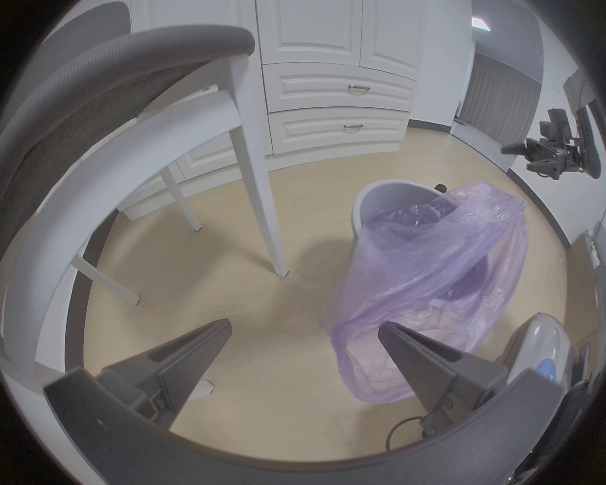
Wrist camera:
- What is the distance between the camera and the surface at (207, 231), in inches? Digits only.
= 21
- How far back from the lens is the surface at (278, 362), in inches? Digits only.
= 12
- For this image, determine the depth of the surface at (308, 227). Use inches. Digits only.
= 20
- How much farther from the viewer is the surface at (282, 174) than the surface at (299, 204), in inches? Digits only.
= 5
